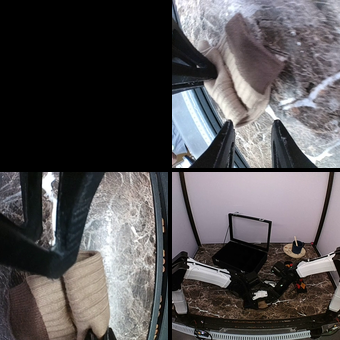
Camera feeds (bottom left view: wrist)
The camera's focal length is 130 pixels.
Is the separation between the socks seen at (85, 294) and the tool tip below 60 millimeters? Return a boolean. true
